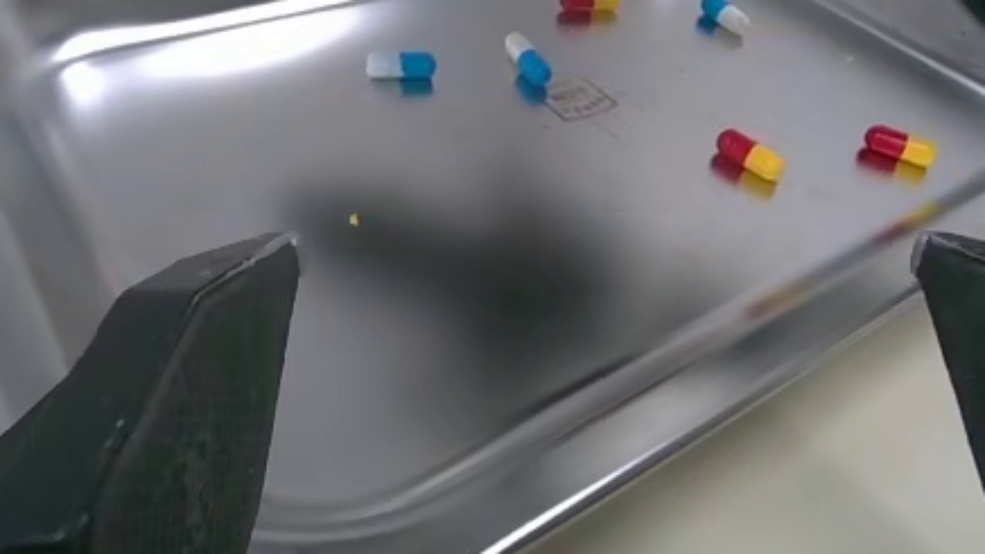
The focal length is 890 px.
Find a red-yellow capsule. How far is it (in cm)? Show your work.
Pixel: (884, 141)
Opposite edges: (866, 133), (936, 160)
Size in the image = sqrt((936 - 866)^2 + (160 - 133)^2) = 75 px
Physical size ≈ 2.0 cm
Depth = focal length * physical size / size in the image = 890 * 2.0 / 75 = 23.7 cm
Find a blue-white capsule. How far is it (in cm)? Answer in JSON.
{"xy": [382, 64], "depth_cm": 24.7}
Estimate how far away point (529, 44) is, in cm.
27.0
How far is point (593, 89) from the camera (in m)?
0.253
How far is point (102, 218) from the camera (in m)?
0.182
